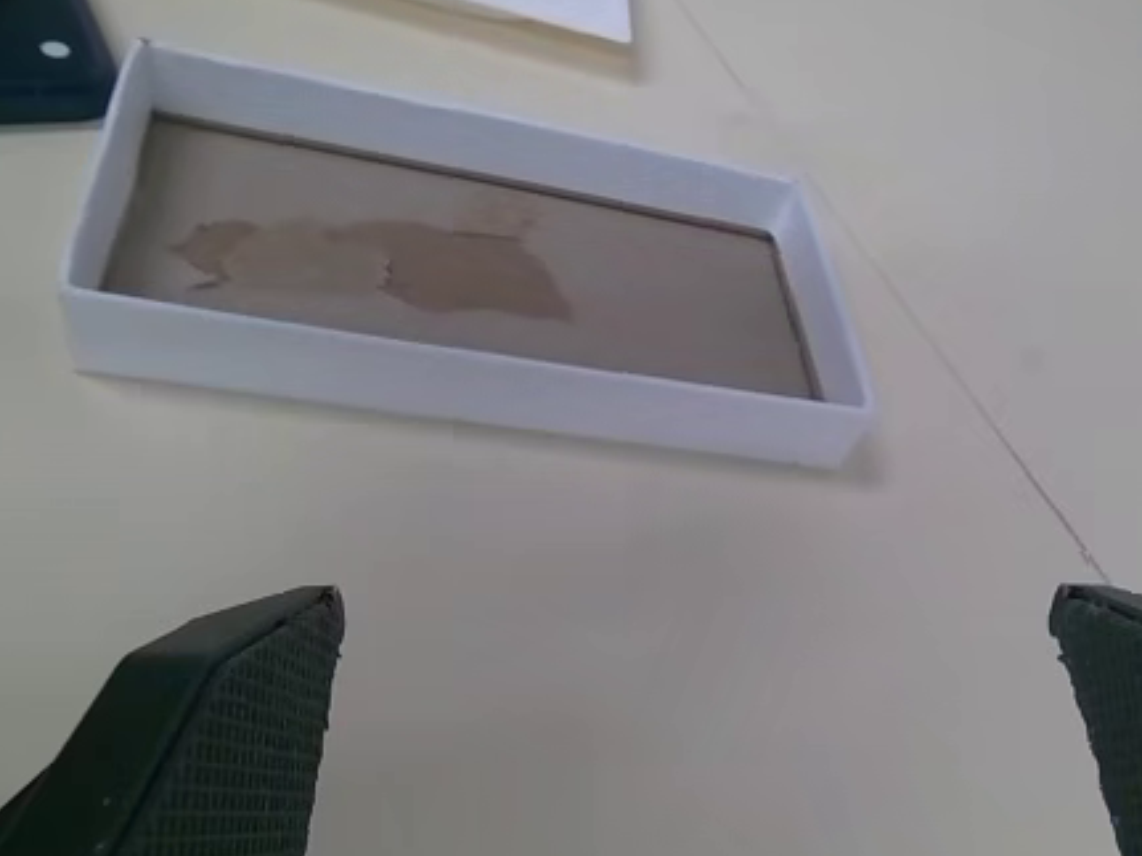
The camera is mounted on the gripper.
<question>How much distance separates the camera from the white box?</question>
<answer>19.8 centimetres</answer>
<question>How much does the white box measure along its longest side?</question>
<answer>17.5 centimetres</answer>
